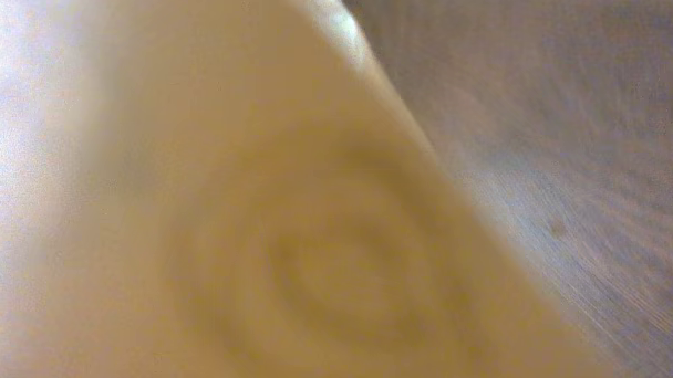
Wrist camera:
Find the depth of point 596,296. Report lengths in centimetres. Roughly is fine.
Approx. 19 centimeters

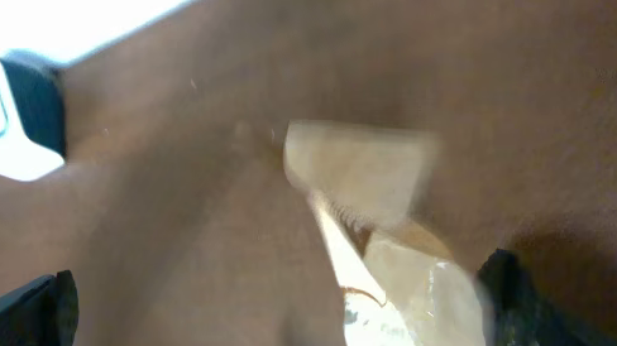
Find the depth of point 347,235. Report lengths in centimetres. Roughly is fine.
Approx. 29 centimeters

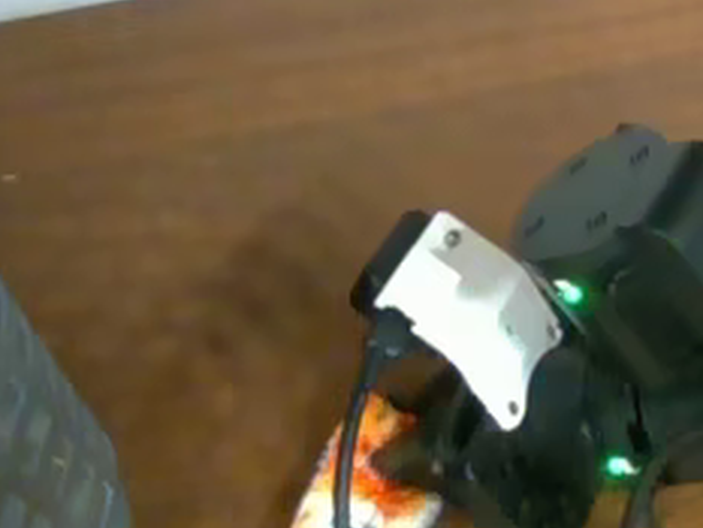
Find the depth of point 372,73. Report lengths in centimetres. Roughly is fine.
Approx. 62 centimeters

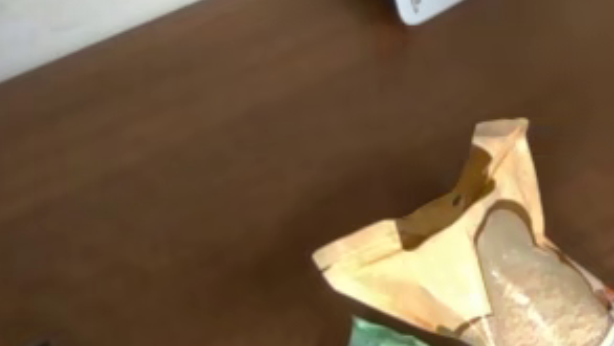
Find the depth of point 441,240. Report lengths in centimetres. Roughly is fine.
Approx. 35 centimeters

